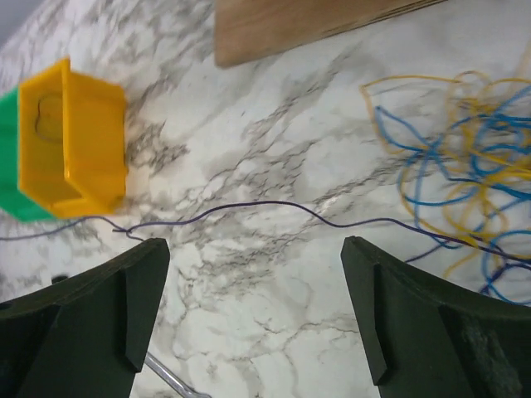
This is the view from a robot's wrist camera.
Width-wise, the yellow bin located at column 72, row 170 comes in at 13.3 cm.
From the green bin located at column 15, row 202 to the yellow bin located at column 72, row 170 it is 23.4 cm.
